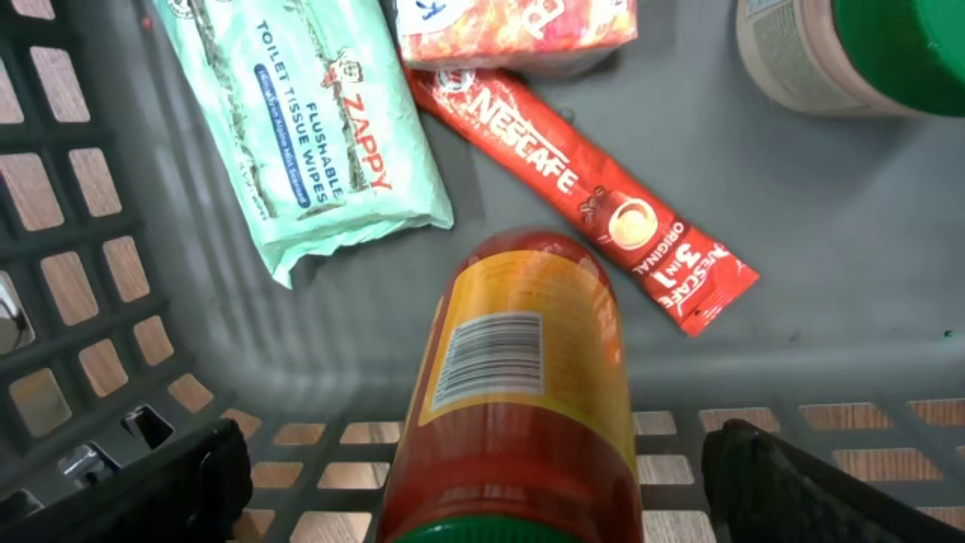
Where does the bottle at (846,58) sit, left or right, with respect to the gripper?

right

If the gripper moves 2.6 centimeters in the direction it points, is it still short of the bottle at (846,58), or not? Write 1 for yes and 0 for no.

1

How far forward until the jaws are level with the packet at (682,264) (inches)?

3.5

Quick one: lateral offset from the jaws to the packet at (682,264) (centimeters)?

right: 7.2

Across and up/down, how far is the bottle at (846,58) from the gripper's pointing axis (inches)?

right: 3.2, up: 2.7

